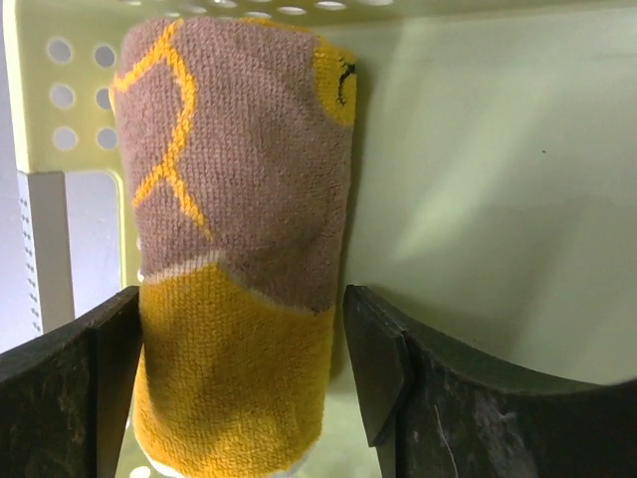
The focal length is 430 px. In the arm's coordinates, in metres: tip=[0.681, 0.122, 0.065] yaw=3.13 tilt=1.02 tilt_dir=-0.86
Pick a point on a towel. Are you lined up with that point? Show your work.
Towel: at (235, 89)
Going straight down, the gripper lands at: (246, 295)
Gap right in the image: about 0.017 m (as if seen from straight overhead; perspective puts the point's pixel left of the landing spot)
Gap up in the image: about 0.064 m
Image right, in the arm's axes = (cos(yaw), sin(yaw)) = (cos(3.13), sin(3.13)) = (-1.000, 0.012)
Image up, in the arm's axes = (-sin(yaw), cos(yaw)) = (-0.012, -1.000)
Move = gap right * image right + gap up * image up = 0.017 * (-1.000, 0.012) + 0.064 * (-0.012, -1.000) = (-0.018, -0.064) m
Target = tip + move = (0.681, 0.122) + (-0.018, -0.064) = (0.663, 0.058) m
Distance to move = sqrt((-0.018)^2 + (-0.064)^2) = 0.066 m
Lined up (within 0.02 m)? 0.066 >= 0.02, so no
